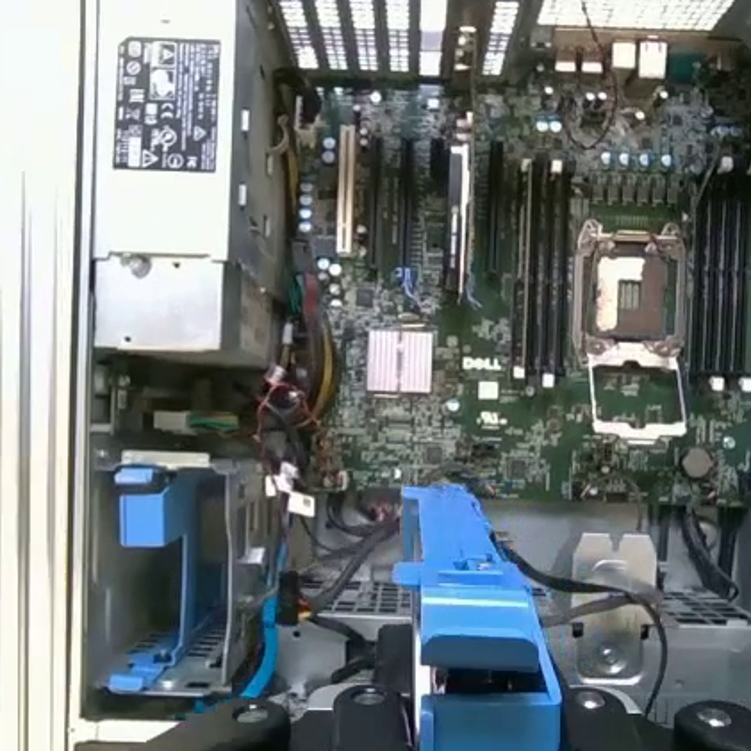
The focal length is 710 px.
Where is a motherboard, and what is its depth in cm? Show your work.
Pixel: (452, 357)
Endpoints: (521, 498), (531, 76)
Span in pixels = sqrt((531 - 521)^2 + (498 - 76)^2) = 422 px
Real span: about 29.4 cm
Distance from the camera = focal length * real span / span in pixels = 710 * 29.4 / 422 = 49.5 cm
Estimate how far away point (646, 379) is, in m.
0.494
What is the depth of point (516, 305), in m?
0.489
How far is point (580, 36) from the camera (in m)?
0.457
